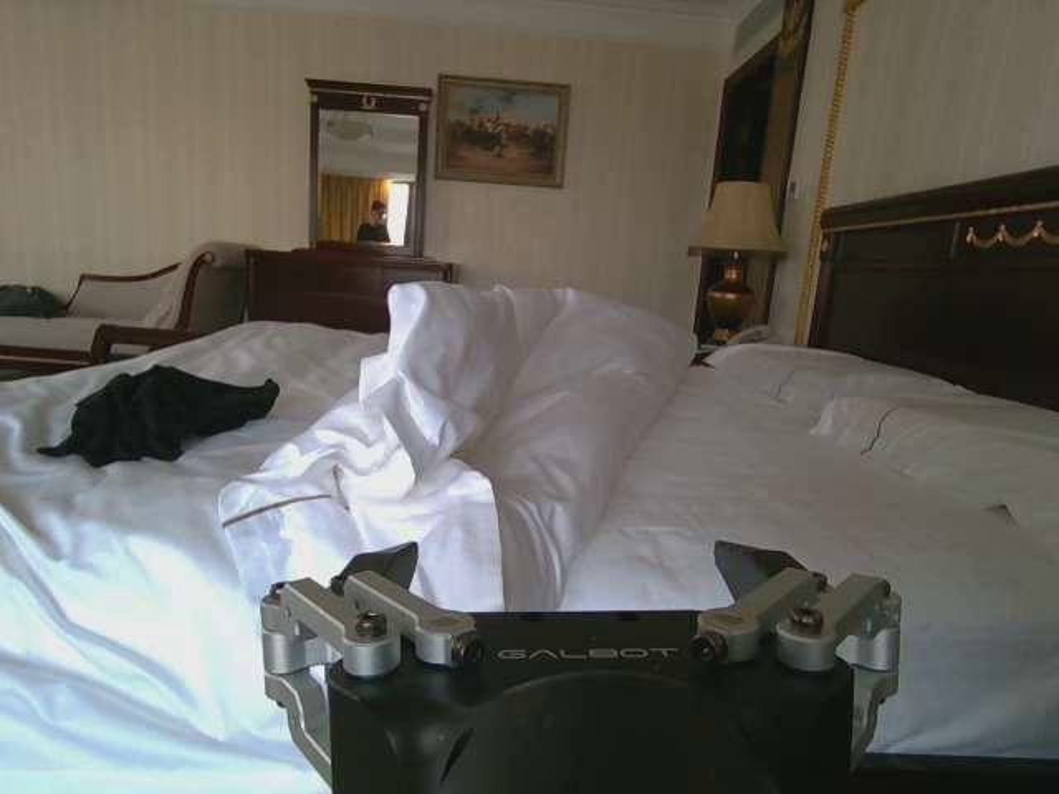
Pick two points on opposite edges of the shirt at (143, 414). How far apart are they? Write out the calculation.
Actual size ~ 28.4 cm
Edges: (71, 421), (275, 403)
Size in pixels = sqrt((275 - 71)**2 + (421 - 403)**2) = 205 px
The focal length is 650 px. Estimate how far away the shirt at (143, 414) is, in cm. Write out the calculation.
Distance from the camera = focal length * actual size / size in pixels = 650 * 28.4 / 205 = 90.0 cm
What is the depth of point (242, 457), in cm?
86.0
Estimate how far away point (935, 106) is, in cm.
194.4
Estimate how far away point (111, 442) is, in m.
0.835
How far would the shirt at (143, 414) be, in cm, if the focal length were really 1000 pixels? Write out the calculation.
Distance from the camera = focal length * actual size / size in pixels = 1000 * 28.4 / 205 = 138.5 cm
